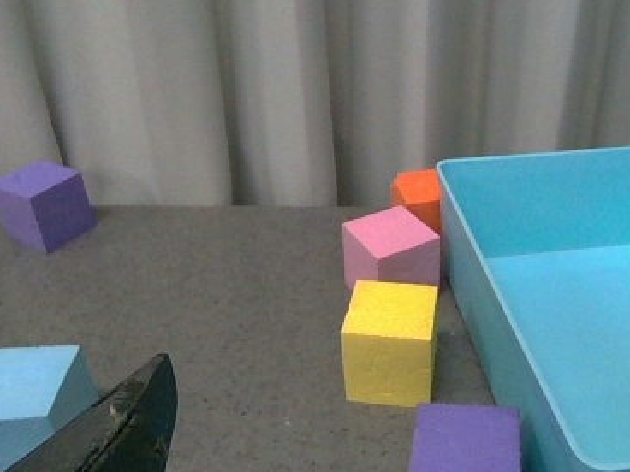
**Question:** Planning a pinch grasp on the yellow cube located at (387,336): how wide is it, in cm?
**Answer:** 5.9 centimetres.

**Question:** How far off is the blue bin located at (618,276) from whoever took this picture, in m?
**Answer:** 0.584 metres.

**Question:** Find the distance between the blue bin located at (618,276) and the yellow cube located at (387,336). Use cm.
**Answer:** 25.7 centimetres.

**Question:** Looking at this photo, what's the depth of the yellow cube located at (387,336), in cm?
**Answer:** 42.3 centimetres.

